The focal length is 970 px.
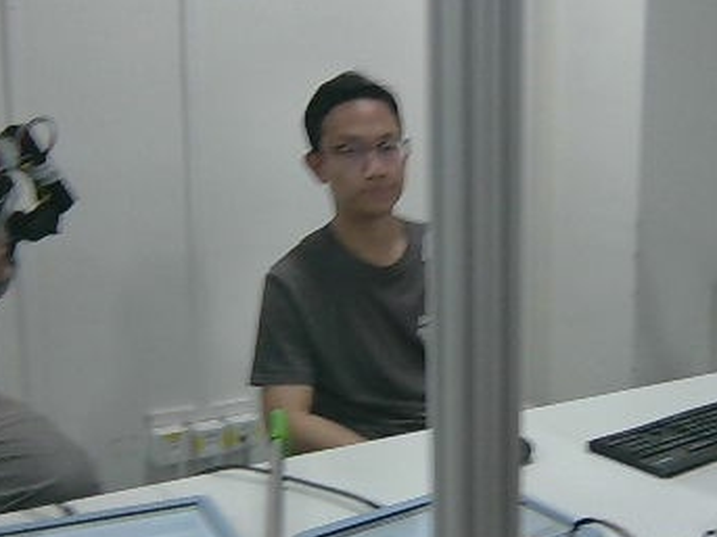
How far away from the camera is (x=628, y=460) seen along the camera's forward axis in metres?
1.183

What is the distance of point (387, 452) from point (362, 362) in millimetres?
357

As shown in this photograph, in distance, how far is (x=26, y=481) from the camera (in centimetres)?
143.9

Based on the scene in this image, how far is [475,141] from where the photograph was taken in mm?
559

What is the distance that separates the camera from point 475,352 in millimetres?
584

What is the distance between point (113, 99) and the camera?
2116 mm

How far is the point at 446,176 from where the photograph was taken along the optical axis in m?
0.558

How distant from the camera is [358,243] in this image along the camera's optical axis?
158.8 cm

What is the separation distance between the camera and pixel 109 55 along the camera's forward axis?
209.8cm

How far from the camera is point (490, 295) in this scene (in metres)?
0.581

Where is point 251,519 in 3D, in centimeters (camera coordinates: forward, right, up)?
(106.0, -11.2, -26.8)

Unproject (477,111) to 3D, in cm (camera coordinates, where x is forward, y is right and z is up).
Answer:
(55.6, 6.9, 9.1)

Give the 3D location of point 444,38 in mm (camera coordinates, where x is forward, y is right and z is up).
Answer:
(543, 48, 130)
